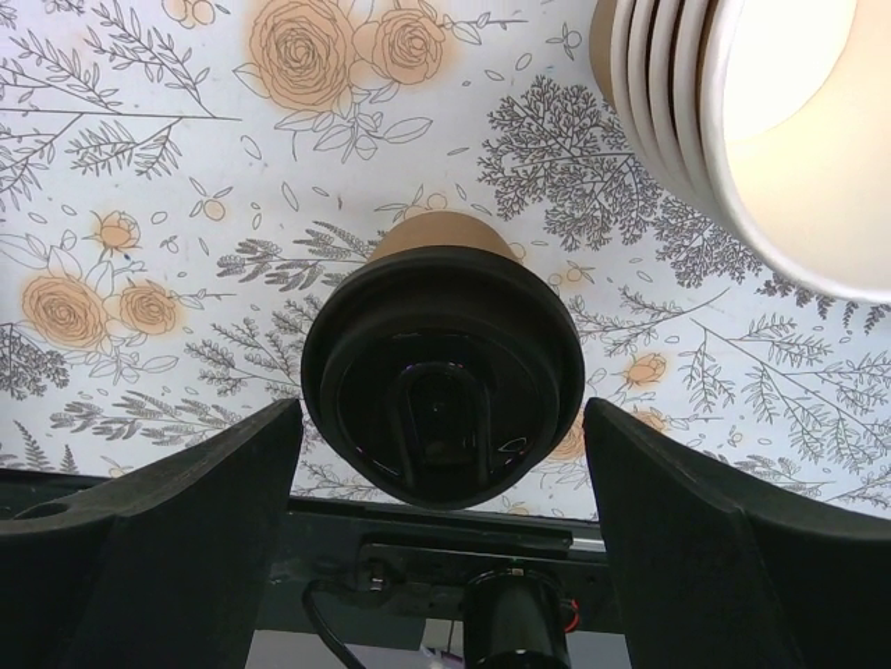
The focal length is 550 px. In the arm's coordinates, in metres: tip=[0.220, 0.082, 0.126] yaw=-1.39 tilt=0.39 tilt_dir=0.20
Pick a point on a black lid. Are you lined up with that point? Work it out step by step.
Black lid: at (443, 370)
Going straight down, the gripper lands at: (441, 399)
Gap right in the picture ≈ 0.001 m
Gap up in the picture ≈ 0.011 m
Picture right, in the arm's axes = (cos(yaw), sin(yaw)) = (cos(-1.39), sin(-1.39)) = (0.180, -0.984)
Picture up, in the arm's axes = (-sin(yaw), cos(yaw)) = (0.984, 0.180)
Move = gap right * picture right + gap up * picture up = 0.001 * (0.180, -0.984) + 0.011 * (0.984, 0.180) = (0.011, 0.001) m
Goal = tip + move = (0.220, 0.082) + (0.011, 0.001) = (0.231, 0.083) m
Length of the move = sqrt(0.011^2 + 0.001^2) = 0.011 m
Lined up (within 0.02 m)? 0.011 < 0.02, so yes
